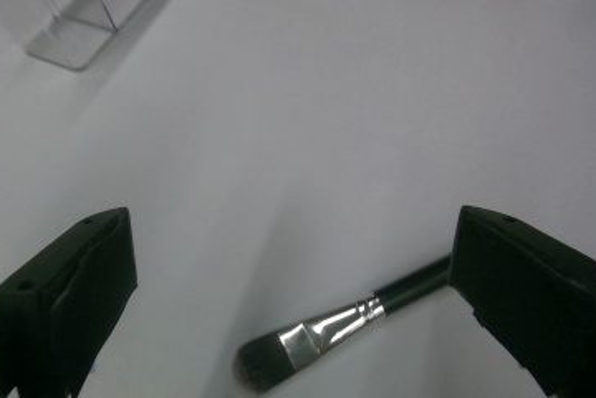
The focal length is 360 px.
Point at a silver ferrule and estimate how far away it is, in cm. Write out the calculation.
Location: (310, 337)
Opposite edges: (287, 351), (381, 304)
Apparent size = √((381 − 287)² + (351 − 304)²) = 105 px
Actual size ≈ 4.7 cm
Depth = focal length × actual size / apparent size = 360 × 4.7 / 105 = 16.1 cm
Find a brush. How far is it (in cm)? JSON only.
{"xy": [280, 352], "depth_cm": 15.2}
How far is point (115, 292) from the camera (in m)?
0.079
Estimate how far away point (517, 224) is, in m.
0.078
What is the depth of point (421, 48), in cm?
22.9
